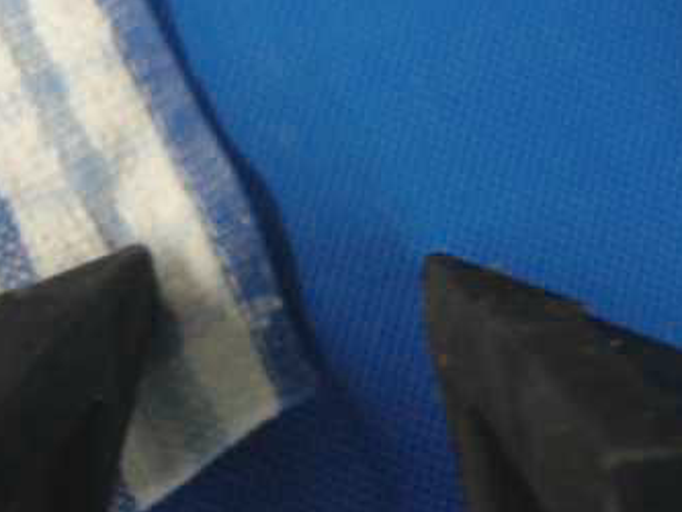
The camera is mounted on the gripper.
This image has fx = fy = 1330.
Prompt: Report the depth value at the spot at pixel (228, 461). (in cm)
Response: 16.3 cm

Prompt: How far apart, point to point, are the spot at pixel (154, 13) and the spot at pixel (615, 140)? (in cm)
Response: 6.4 cm

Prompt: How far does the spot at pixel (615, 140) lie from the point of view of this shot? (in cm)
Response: 17.9 cm

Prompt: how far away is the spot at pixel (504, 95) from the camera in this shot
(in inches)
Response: 7.1 in

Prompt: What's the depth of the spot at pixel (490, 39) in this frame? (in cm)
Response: 18.1 cm

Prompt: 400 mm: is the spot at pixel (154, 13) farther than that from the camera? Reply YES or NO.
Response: NO

